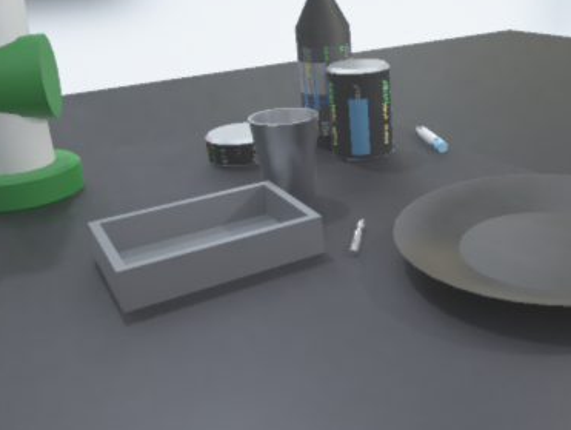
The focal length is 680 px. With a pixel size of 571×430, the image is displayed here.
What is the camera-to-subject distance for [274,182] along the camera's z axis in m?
0.675

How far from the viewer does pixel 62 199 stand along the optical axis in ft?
2.524

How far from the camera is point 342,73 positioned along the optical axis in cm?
76.0

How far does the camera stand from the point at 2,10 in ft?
2.354

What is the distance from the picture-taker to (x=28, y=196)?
74.5 cm

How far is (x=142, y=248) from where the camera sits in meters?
0.623

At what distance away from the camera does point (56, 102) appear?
766 millimetres

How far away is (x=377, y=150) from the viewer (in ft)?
2.592

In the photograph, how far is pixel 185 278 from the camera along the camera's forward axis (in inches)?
21.13

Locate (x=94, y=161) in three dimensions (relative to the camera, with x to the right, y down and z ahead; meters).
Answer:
(-0.232, -0.069, 0.901)

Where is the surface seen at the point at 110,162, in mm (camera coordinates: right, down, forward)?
(-211, -67, 888)
